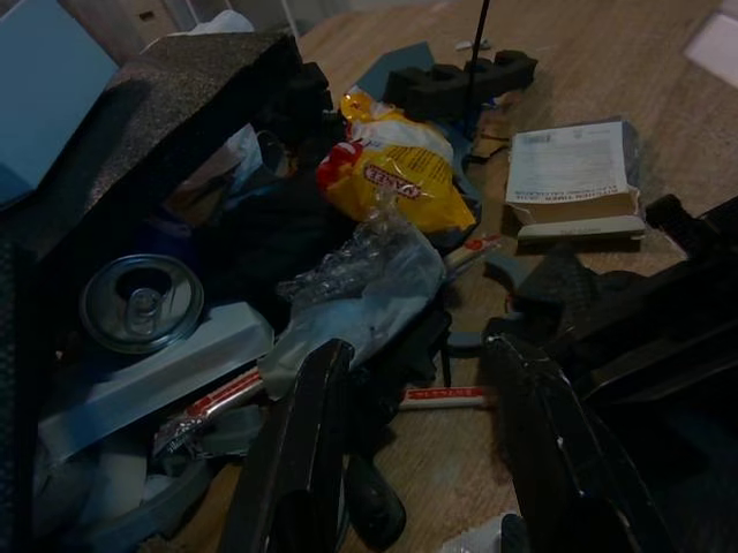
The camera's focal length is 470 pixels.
<question>What's the distance from my viewpoint to the point at column 466, row 313? Use metres. Format: JSON</question>
<answer>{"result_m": 0.264}</answer>
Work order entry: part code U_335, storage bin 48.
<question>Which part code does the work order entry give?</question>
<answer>The part code is U_335.</answer>
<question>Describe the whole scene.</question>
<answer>A dim, cluttered wooden surface is covered with mixed litter and small objects, including a drink can, a yellow and red packet, clear plastic and an open cardboard box. Dark gripper fingers reach in from the bottom, and dark, bulky objects sit along the sides.</answer>
<question>I need to know which of the spot seen at column 570, row 167 and the drink can seen at column 141, row 303 is farther from the camera. Format: JSON</question>
<answer>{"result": "spot seen at column 570, row 167"}</answer>
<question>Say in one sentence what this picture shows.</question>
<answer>It shows a gripper's dark fingers over a messy pile of packaging and other items on a wood-look surface.</answer>
<question>depth of the red-and-white strip seen at column 444, row 396
Use metres. Format: JSON</question>
<answer>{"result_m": 0.230}</answer>
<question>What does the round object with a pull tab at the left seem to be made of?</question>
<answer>Metal, likely aluminium</answer>
